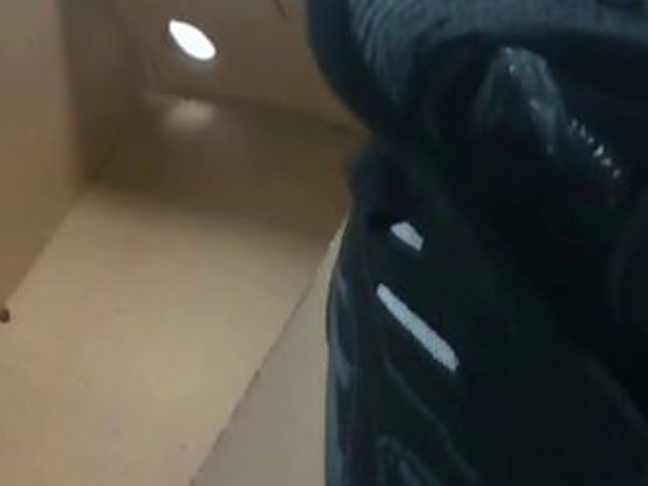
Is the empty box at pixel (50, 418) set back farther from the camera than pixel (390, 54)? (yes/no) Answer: Yes
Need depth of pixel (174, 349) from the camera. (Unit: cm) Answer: 51.6 cm
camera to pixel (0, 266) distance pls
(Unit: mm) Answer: 547 mm
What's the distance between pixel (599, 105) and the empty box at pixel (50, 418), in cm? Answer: 40.9 cm
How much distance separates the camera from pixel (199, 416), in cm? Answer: 49.3 cm
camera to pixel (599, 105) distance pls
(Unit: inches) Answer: 5.6 in
